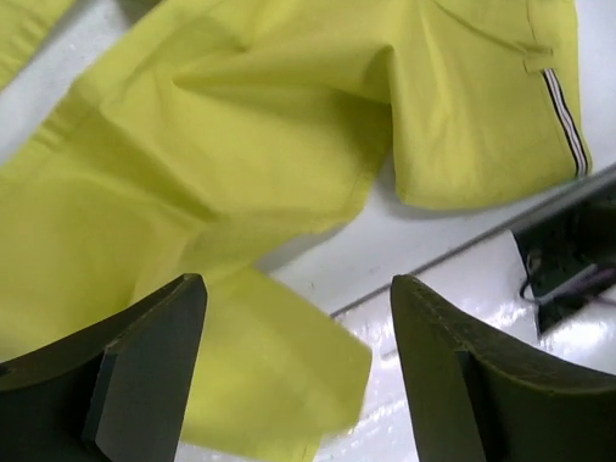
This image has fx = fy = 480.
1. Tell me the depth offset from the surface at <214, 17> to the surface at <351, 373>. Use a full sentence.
The depth gap between the surface at <214, 17> and the farther surface at <351, 373> is 5.5 cm.
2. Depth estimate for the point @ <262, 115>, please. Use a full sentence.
The point @ <262, 115> appears at a camera distance of 36.3 cm.
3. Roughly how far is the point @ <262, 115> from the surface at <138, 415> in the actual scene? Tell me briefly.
Straight-line distance, the point @ <262, 115> to the surface at <138, 415>: 29.3 cm.
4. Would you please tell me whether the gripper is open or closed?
It is open.
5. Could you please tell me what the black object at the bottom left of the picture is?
A gripper finger.
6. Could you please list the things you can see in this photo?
I can see a crumpled yellow-green cloth item, two black gripper fingers, a pale surface, and something dark at the right edge.
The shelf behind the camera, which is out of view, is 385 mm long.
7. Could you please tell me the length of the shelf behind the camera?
The shelf behind the camera is 385 mm long.
